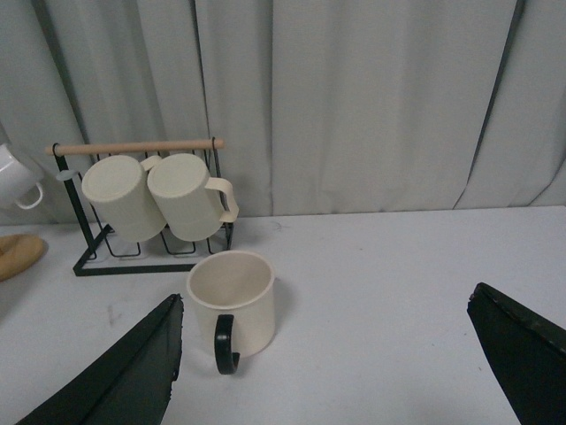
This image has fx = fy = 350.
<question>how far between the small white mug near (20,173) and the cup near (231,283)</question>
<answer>343 mm</answer>
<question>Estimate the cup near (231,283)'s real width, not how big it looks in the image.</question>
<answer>82 mm</answer>
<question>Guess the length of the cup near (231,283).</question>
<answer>120 mm</answer>
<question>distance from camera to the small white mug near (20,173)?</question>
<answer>492 mm</answer>
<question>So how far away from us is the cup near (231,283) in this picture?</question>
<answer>437 mm</answer>
